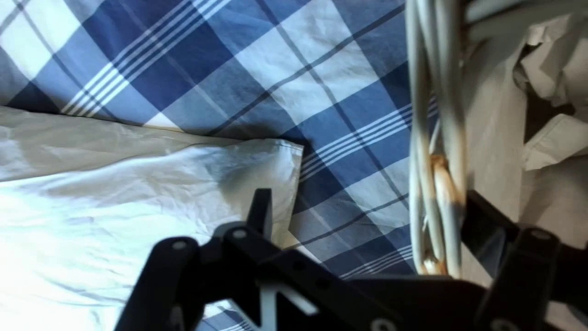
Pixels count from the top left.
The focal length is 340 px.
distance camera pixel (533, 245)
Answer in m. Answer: 0.11
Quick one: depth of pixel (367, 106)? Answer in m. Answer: 0.55
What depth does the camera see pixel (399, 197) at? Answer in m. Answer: 0.66
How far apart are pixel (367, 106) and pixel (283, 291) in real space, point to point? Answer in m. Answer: 0.49
